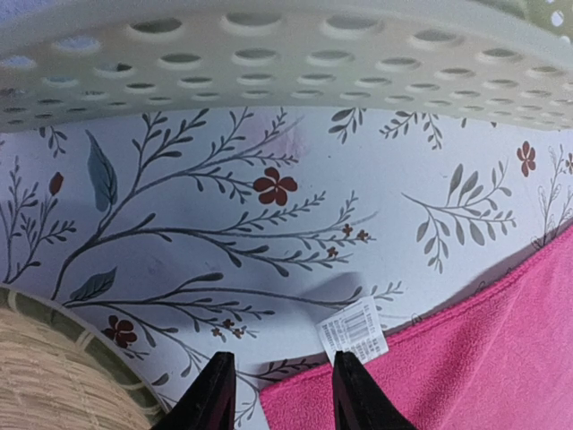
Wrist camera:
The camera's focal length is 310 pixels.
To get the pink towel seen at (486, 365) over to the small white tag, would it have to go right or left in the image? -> left
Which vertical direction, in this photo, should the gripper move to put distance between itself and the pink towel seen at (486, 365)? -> up
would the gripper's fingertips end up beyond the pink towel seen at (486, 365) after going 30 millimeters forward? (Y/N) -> Y
